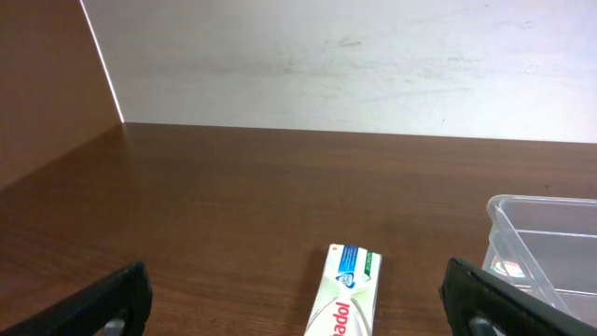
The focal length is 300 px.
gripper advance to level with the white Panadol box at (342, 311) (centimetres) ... 9
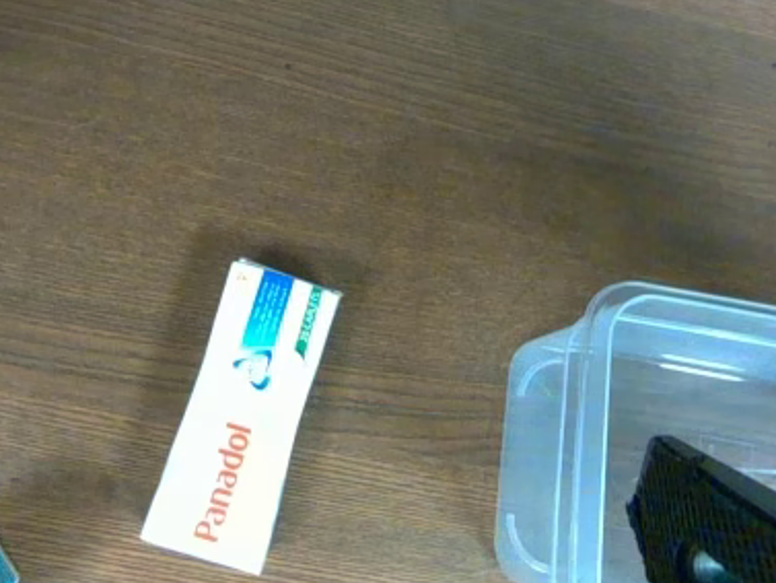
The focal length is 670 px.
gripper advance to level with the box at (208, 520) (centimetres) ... 12
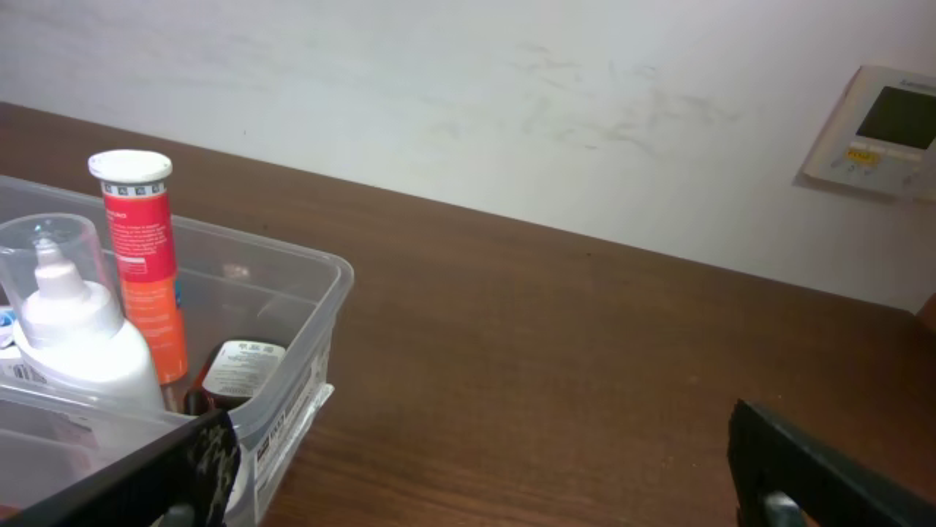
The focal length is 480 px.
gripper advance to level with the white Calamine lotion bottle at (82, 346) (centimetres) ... 7
